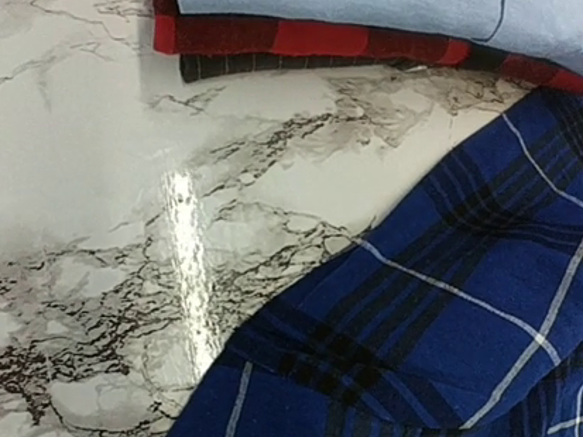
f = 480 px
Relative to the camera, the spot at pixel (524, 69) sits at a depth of 8.6in.
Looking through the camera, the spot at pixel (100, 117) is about 7.4in away.
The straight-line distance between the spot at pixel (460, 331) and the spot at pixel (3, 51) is 8.8in.
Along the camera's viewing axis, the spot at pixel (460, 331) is 6.4in out.
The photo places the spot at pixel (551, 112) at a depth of 10.6in.
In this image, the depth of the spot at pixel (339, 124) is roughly 8.7in.
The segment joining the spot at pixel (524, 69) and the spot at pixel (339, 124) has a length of 4.0in.
